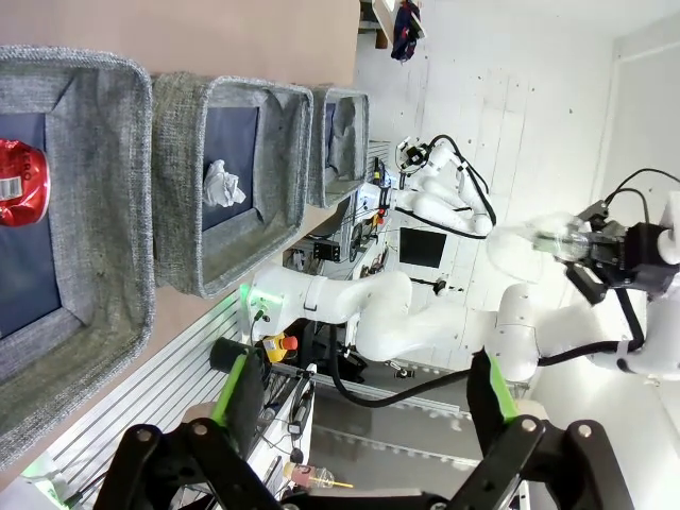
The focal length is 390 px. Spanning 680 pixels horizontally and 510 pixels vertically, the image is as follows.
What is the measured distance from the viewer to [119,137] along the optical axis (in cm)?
23.2

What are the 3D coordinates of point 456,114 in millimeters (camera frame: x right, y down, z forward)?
(986, -1284, 3128)

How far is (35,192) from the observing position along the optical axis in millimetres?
182

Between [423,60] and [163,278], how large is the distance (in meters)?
3.317

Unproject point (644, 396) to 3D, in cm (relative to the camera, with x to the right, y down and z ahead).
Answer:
(191.8, 87.2, 181.0)

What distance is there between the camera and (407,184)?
7.149ft

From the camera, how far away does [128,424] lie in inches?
22.01

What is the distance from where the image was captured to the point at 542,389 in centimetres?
352.9

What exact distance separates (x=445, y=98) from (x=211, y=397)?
3099 millimetres

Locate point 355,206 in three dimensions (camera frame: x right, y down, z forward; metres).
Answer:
(0.059, -0.279, 1.992)

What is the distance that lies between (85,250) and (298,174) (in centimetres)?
36.0

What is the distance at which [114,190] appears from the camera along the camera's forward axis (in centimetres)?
25.3

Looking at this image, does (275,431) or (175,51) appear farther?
(275,431)

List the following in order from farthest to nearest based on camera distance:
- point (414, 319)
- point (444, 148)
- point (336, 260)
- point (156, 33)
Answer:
point (336, 260)
point (444, 148)
point (414, 319)
point (156, 33)

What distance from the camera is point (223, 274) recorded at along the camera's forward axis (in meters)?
0.423

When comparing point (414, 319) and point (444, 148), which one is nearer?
point (414, 319)

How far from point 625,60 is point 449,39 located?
161.2 centimetres

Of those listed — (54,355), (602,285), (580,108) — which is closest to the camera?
(54,355)

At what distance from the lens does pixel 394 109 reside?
325.4cm

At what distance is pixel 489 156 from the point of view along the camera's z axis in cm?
318.2

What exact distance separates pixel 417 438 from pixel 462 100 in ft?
10.376

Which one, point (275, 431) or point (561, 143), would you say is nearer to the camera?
point (275, 431)

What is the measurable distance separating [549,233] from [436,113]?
3125mm
